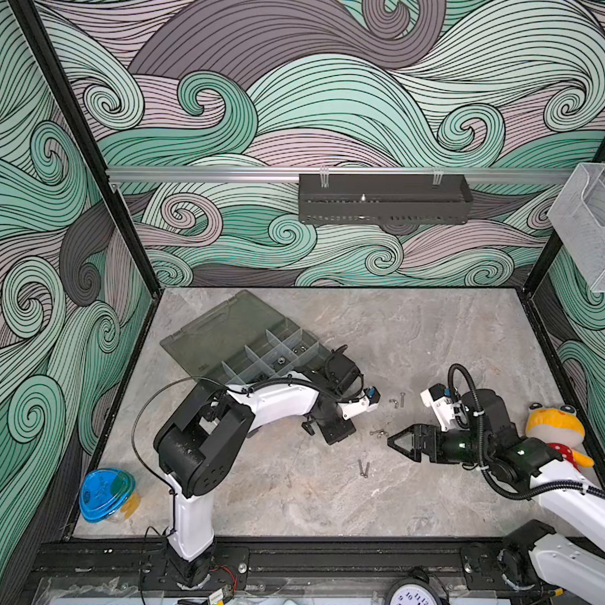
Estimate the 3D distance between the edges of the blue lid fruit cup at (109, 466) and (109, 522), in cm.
9.9
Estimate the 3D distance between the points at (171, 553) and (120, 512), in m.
0.20
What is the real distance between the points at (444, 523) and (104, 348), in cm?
90.0
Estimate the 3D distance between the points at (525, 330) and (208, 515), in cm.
96.3
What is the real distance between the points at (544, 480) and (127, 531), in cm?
77.4
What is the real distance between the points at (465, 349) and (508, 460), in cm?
53.3
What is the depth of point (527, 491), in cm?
57.9
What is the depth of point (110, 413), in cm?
101.7
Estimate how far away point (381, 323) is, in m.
1.15
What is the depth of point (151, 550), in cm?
76.5
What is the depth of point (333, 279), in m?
1.27
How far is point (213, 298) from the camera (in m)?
1.22
